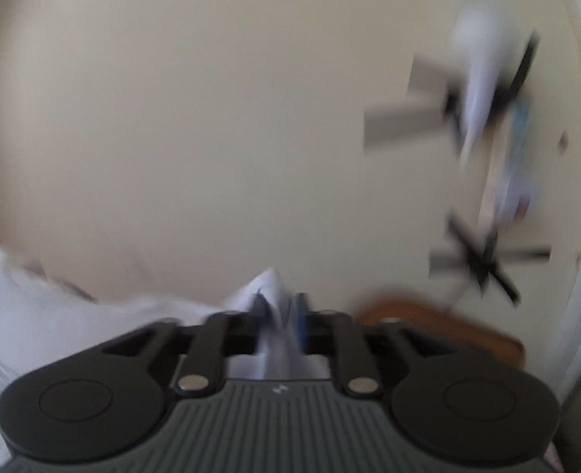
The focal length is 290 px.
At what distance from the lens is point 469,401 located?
0.149 feet

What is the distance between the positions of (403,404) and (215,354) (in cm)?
4.7

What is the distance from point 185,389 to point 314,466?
0.032 m

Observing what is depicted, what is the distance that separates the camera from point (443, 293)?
1.238 feet

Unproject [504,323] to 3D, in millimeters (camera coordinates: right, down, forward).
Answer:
(367, 148, 375)

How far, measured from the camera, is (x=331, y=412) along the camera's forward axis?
4.9 cm

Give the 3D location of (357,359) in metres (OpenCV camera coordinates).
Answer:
(0.017, 0.031, 0.067)

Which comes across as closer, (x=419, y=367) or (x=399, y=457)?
(x=399, y=457)

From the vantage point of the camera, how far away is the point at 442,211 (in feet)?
1.154

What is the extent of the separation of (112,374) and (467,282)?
1.417 ft

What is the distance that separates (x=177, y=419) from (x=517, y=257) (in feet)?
1.568

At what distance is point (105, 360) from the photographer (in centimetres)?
5.7

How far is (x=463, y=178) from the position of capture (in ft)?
1.087

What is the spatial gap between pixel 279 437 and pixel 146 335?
5.5cm

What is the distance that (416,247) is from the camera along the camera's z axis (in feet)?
1.236

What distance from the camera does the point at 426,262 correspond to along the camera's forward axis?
0.378 meters

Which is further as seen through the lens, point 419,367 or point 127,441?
point 419,367

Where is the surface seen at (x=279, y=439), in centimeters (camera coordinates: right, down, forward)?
(-0.2, 3.6, 4.2)

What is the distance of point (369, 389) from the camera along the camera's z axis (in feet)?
0.179

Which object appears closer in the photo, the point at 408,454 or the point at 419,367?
the point at 408,454
